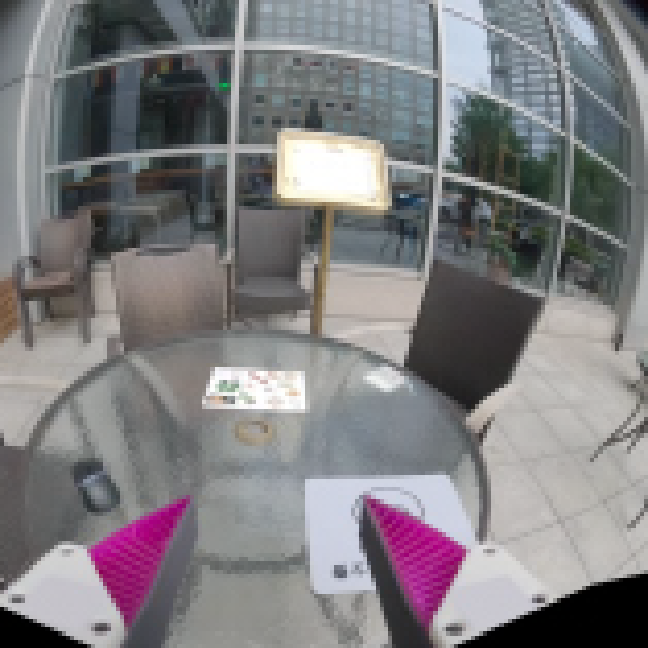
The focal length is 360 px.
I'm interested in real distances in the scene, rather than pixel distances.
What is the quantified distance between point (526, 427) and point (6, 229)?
4.37 metres

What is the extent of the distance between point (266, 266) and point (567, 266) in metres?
3.55

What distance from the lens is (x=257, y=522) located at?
18.21 inches

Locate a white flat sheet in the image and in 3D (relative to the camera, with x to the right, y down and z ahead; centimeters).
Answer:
[344, 522], at (3.9, 29.1, 47.9)

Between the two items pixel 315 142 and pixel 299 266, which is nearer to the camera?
pixel 315 142

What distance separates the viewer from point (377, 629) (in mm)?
318

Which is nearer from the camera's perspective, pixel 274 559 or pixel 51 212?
pixel 274 559

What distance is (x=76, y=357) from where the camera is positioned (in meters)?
2.15

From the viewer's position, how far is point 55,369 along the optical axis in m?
1.97

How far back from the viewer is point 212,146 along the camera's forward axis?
2686 millimetres

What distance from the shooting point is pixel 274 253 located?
274.6 centimetres

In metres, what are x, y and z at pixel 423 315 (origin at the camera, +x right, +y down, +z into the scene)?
(0.426, -0.042, 1.511)

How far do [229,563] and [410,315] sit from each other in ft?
10.45

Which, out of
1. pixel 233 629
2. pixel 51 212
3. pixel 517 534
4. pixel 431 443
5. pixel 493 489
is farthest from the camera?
pixel 51 212

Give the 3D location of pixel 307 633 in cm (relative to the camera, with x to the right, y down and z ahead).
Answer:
(-0.4, 36.1, 30.8)

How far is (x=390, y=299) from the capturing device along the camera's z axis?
130.53 inches

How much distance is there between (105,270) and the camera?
9.128 ft

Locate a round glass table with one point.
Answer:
(101, 460)

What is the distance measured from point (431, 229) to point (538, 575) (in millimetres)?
2834
